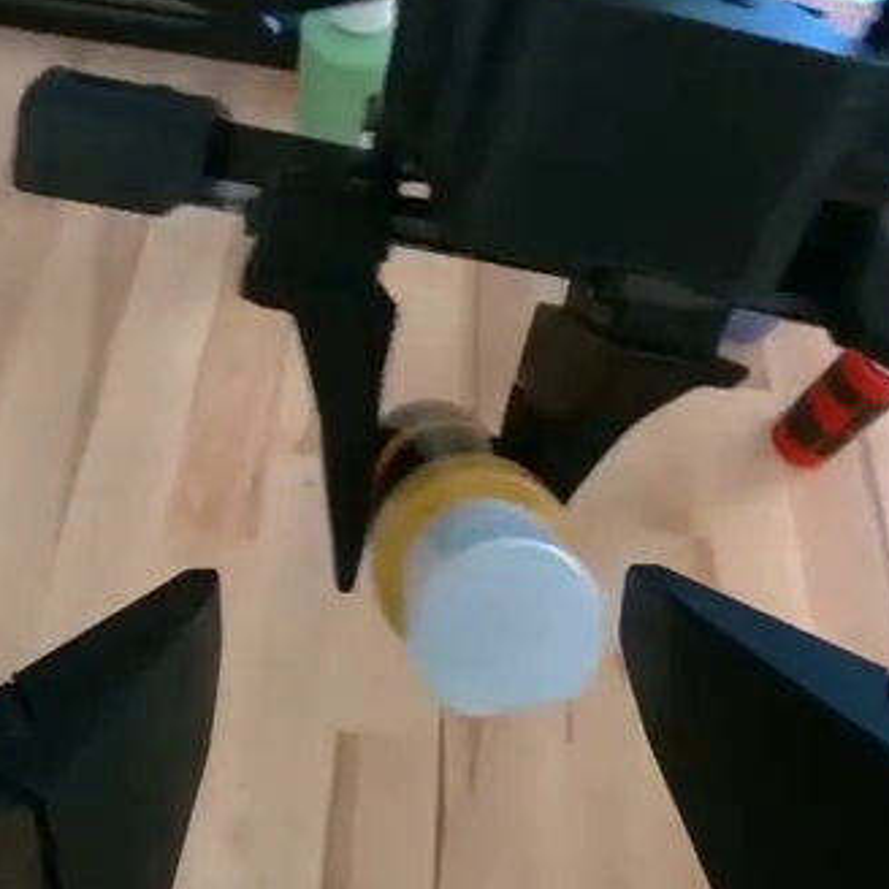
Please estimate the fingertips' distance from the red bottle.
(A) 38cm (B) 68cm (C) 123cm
A

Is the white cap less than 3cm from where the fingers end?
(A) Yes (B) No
A

